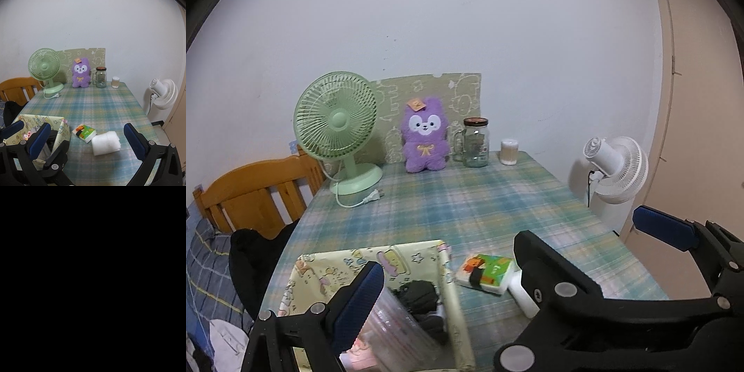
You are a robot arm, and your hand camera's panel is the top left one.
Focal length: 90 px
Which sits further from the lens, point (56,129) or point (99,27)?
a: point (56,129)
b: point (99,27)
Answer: b
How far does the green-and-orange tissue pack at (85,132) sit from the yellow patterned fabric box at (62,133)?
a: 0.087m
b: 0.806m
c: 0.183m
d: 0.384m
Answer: a
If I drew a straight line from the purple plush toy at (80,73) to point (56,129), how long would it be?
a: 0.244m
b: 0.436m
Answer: b
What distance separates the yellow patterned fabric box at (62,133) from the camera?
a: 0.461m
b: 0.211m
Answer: b
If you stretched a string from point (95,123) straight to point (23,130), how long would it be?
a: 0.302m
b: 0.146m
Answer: a
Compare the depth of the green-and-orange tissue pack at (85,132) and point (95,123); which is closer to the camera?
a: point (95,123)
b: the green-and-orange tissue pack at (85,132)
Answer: b
